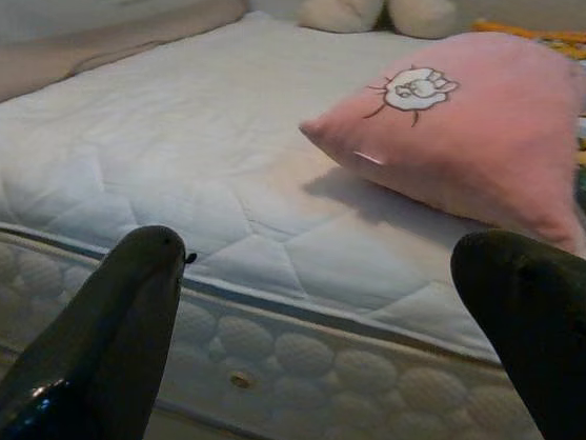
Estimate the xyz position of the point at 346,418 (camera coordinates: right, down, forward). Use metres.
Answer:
(0.059, 0.218, 0.477)

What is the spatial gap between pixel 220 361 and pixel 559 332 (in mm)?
459

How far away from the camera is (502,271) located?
8.3 cm

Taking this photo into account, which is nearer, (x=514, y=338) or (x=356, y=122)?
(x=514, y=338)

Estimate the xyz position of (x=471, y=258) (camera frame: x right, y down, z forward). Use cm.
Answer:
(3.9, 0.8, 9.4)

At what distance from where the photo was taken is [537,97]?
40.3 cm

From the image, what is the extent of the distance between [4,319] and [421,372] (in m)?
0.53

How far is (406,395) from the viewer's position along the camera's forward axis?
1.433 feet

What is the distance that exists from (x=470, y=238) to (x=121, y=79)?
83.7 cm

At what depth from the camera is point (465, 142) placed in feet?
1.21

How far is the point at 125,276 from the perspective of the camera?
0.243 ft

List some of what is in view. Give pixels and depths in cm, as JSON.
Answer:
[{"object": "pink pillow", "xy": [472, 138], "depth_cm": 36.9}]

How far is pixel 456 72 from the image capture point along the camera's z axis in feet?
1.41

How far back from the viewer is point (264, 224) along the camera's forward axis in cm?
45.0

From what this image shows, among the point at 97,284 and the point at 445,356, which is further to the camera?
the point at 445,356

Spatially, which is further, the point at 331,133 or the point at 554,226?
the point at 331,133

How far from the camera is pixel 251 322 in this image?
17.70 inches

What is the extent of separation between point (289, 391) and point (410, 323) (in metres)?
0.16
